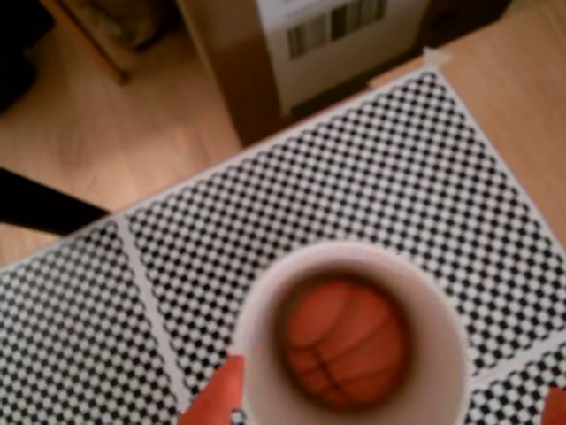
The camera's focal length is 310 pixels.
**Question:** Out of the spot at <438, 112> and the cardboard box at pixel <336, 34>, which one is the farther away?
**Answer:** The cardboard box at pixel <336, 34>.

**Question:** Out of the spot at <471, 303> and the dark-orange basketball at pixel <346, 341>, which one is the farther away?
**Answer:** The spot at <471, 303>.

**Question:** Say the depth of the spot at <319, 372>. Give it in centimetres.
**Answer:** Maybe 16.4 cm.

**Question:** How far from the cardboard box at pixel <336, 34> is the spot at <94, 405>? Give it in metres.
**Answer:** I'd say 0.412 m.

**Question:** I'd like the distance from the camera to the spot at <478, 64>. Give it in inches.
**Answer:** I'd estimate 9.6 in.

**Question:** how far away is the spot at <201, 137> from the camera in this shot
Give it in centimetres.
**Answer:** Around 76.1 cm.

